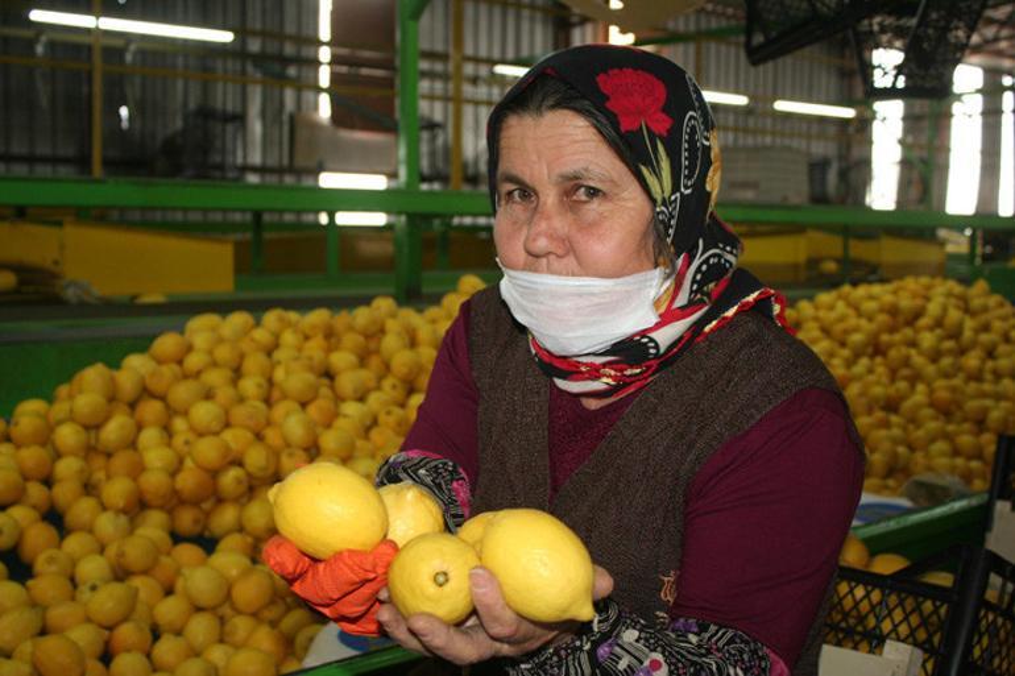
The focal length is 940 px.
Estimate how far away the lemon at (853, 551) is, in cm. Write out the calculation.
Edges: (855, 534), (855, 568)
True span ≈ 8.5 cm
Apparent span = 568 − 534 = 34 px
Distance from the camera = focal length × true span / apparent span = 940 × 8.5 / 34 = 235.0 cm
